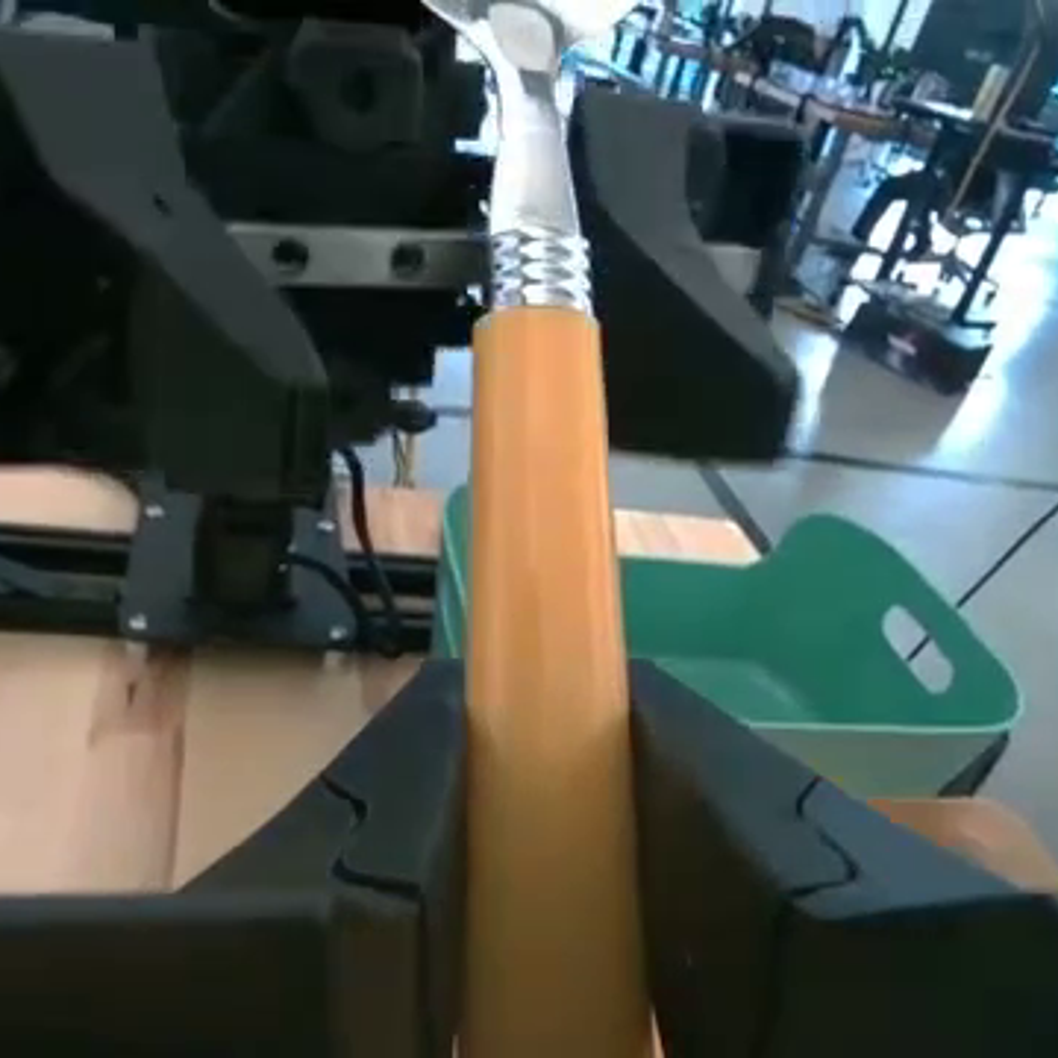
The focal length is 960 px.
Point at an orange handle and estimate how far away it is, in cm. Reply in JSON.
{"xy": [556, 1000], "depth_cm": 8.1}
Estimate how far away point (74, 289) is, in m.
0.131
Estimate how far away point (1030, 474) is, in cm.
339.2
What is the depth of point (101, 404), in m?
0.133
